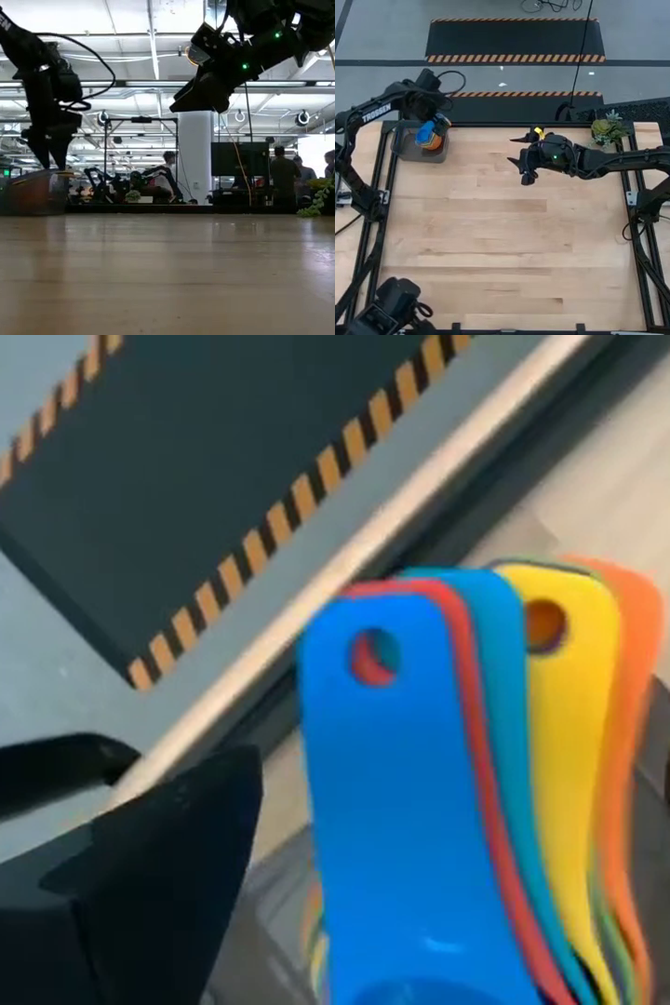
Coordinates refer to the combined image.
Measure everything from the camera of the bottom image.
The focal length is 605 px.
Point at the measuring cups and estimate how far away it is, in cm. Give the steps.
Position in the image: (468, 782)
Endpoints: (308, 780), (632, 780)
Size in pixels = 632 − 308 = 324 px
Real size ≈ 6.4 cm
Distance from the camera = focal length × real size ÷ size in pixels = 605 × 6.4 ÷ 324 = 12.0 cm
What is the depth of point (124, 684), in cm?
111.2
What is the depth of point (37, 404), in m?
1.084
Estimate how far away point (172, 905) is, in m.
0.074
